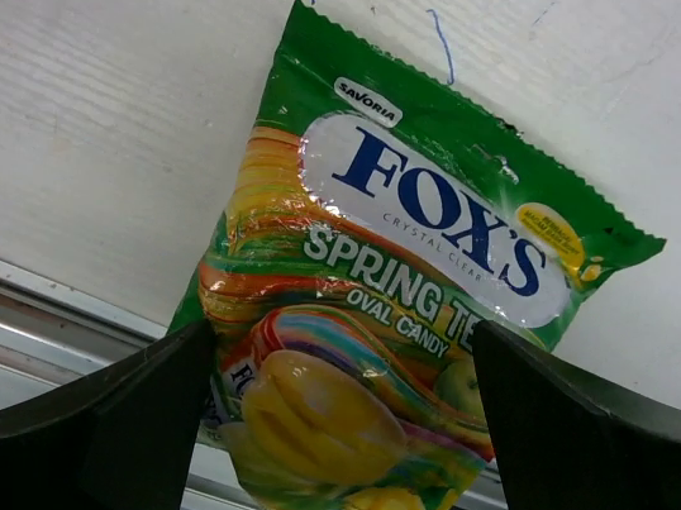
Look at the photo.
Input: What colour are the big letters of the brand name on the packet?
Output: The big brand-name letters are dark blue.
Input: What's the distance from my viewpoint to the yellow-green candy packet at (400, 303)? Reply in plain English.
Output: Its depth is about 135 mm.
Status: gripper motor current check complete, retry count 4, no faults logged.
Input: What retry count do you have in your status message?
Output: The status message gives a retry count of 4.
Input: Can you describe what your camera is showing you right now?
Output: I see a Fox's candy packet lying on a pale surface that has a few blue marks on it. Two dark gripper fingers reach in from the lower left and lower right, on either side of the packet. Metallic-looking rails run along the lower left of the view.
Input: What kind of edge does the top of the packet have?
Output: The top edge of the packet has a zigzag, serrated cut.
